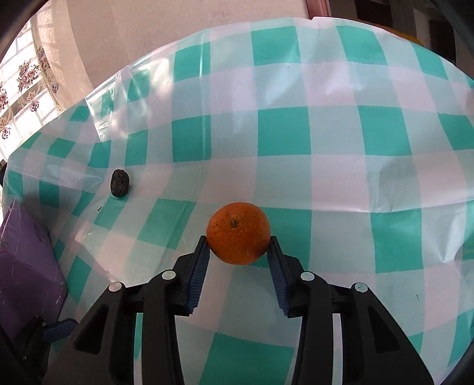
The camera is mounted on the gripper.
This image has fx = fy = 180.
If this photo were mirrored horizontally, would the orange at <237, 233> appear to the left or right of the dark wrinkled fruit at <121, 181>? -> left
Measured horizontally, which is nearer the right border of the photo: the dark wrinkled fruit at <121, 181> or the orange at <237, 233>? -> the orange
Under the rule 'ignore the dark wrinkled fruit at <121, 181> unless it is the farther of it and the orange at <237, 233> from the lens', is the dark wrinkled fruit at <121, 181> ignored? -> no
If an editor dragged the two together until they overlapped, respecting occlusion by depth, which of the dark wrinkled fruit at <121, 181> or the orange at <237, 233> would stay fully visible? -> the orange
